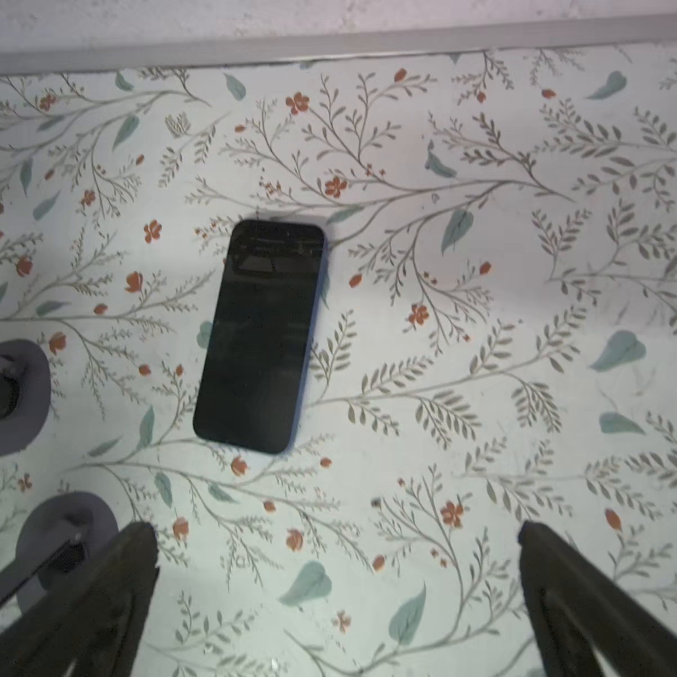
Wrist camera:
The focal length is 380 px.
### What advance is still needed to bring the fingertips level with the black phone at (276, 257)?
Roughly 7.5 in ahead of the tips.

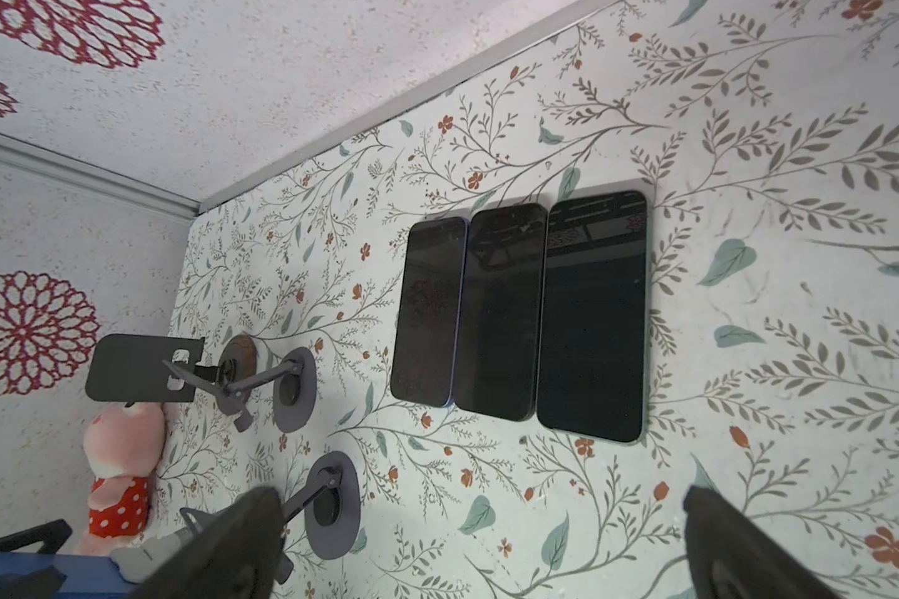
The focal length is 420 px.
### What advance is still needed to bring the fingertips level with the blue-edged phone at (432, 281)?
Roughly 10.1 in ahead of the tips.

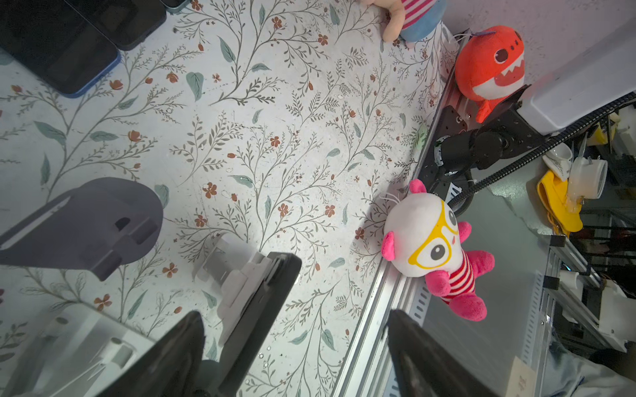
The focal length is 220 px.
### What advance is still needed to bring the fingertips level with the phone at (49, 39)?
Roughly 7.8 in ahead of the tips.

